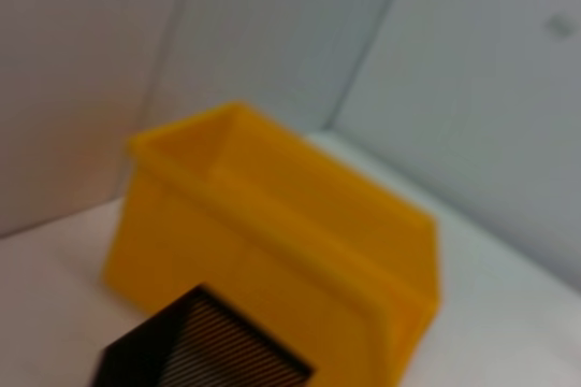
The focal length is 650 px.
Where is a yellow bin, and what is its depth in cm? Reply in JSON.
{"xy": [237, 209], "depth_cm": 38.7}
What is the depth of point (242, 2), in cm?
54.0
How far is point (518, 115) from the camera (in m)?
0.796
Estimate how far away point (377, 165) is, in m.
0.862
